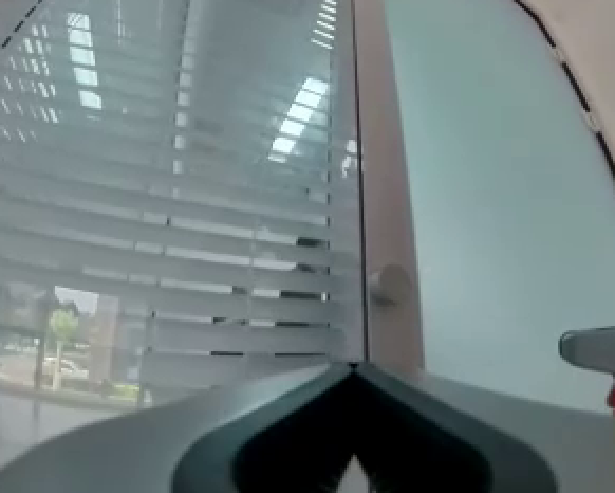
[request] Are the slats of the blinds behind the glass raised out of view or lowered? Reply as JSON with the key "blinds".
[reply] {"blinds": "lowered"}
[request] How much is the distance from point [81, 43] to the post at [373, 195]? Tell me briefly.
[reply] Best guess: 30.2 centimetres.
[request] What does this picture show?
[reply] A close, tilted view of a glass panel with horizontal blinds and reflections, beside a pale vertical frame with a round knob and a plain light blue-green panel, with dark gripper parts at the bottom.
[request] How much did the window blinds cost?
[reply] The photo doesn't show what the blinds cost, so I can't tell.
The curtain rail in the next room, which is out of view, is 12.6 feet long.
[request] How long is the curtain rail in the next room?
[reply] The curtain rail in the next room is 12.6 feet long.
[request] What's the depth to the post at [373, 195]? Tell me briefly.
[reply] About 27.7 centimetres from the camera.
